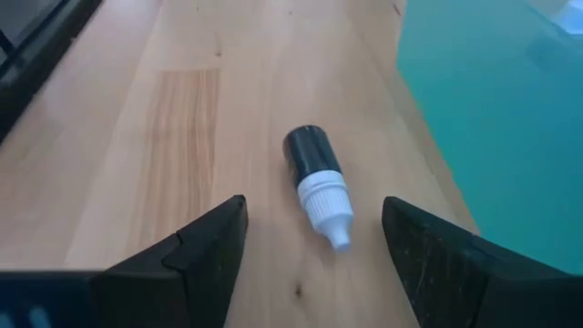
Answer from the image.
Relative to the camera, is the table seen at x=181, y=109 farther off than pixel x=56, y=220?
yep

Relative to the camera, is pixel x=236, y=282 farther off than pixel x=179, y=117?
nope

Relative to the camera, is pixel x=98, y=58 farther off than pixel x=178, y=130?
yep

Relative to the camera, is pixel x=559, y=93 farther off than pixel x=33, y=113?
nope

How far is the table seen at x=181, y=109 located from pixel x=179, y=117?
approximately 0.6 cm

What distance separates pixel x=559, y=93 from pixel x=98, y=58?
approximately 20.7 cm

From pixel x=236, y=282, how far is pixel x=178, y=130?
approximately 7.6 cm

